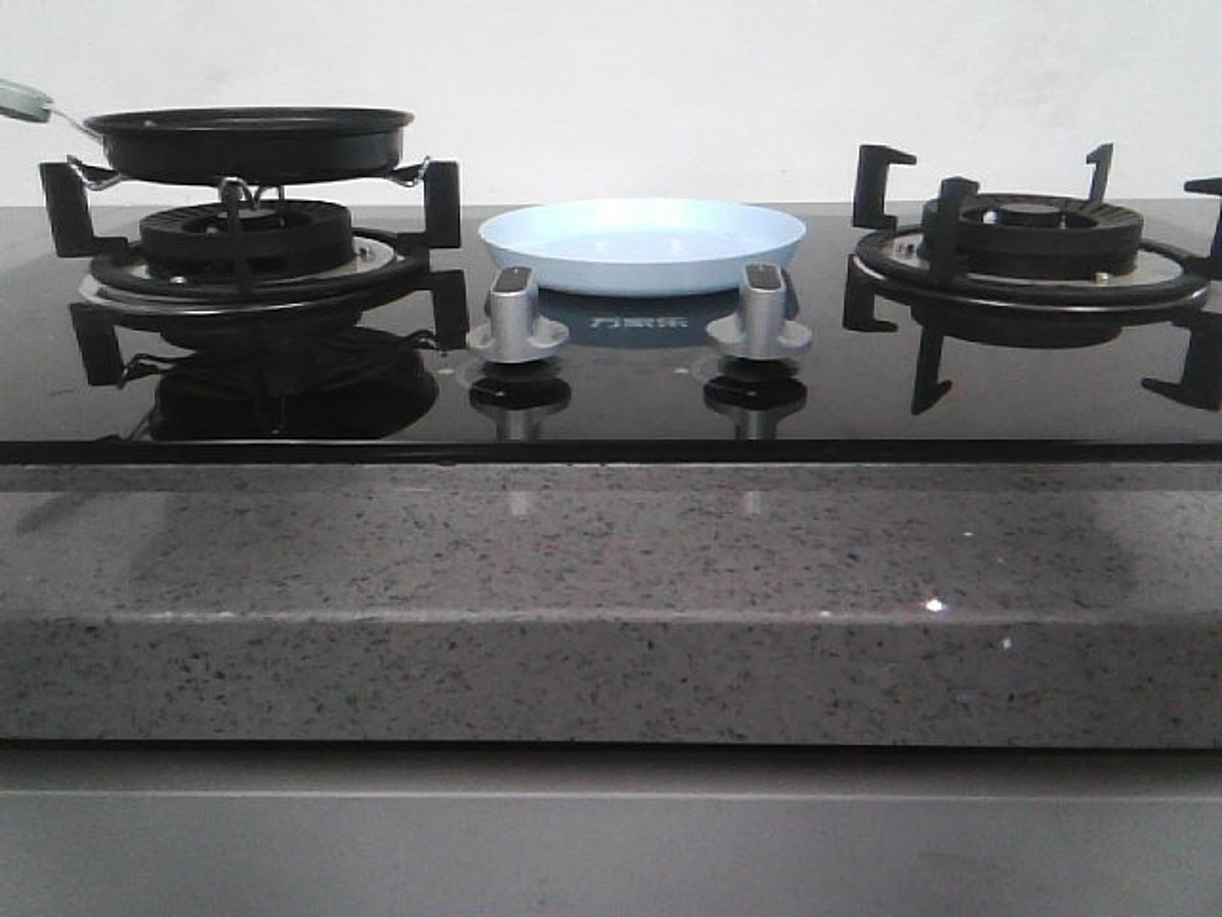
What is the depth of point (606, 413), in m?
0.864
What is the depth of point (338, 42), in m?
0.749
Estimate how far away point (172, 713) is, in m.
0.247
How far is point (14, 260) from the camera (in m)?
0.816
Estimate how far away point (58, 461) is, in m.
0.316
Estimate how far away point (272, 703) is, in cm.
24.6
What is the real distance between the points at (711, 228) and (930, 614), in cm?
41.3
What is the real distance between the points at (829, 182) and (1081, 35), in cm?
21.9
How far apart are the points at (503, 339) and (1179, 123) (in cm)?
68.0
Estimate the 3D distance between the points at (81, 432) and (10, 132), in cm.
26.5
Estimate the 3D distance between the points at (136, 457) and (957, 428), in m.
0.718
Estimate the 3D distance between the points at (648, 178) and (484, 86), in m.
0.151
